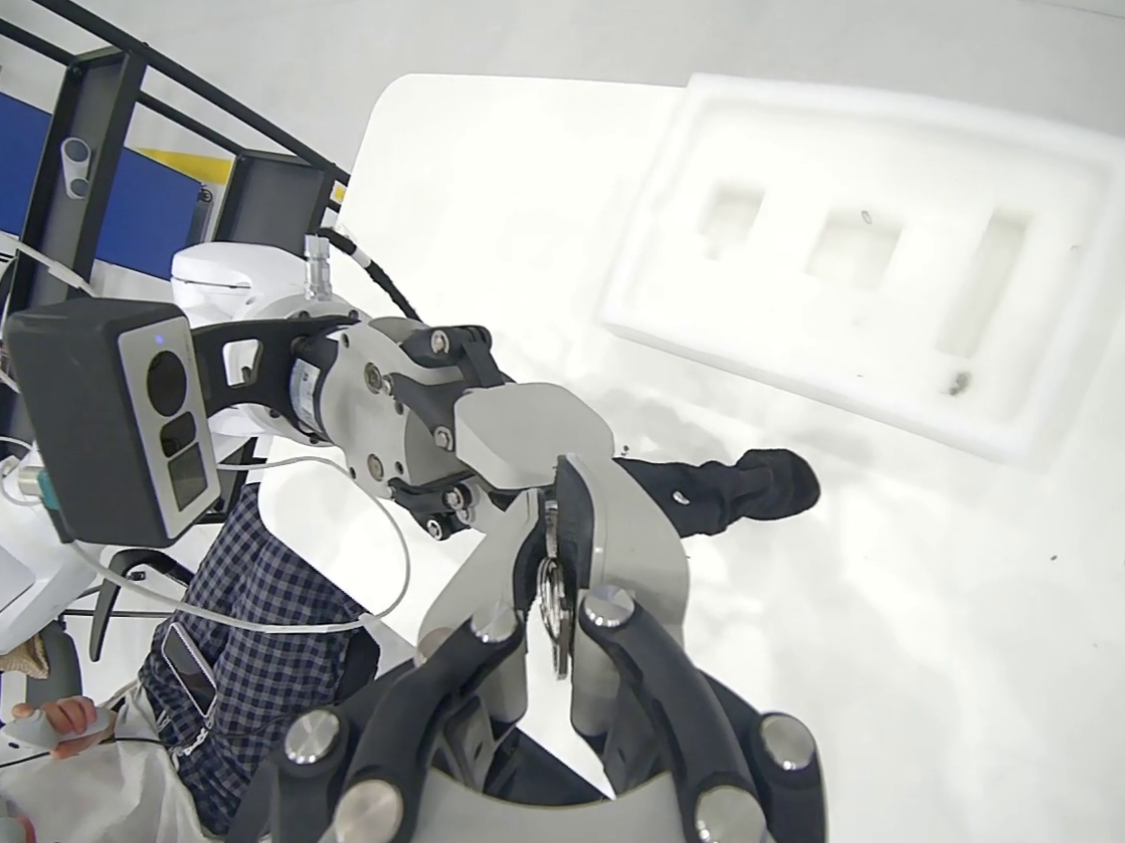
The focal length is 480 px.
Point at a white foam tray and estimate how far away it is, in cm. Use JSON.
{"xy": [876, 279], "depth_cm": 32.3}
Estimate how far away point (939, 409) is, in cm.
29.8
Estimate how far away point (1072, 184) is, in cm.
26.9
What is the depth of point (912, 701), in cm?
33.1
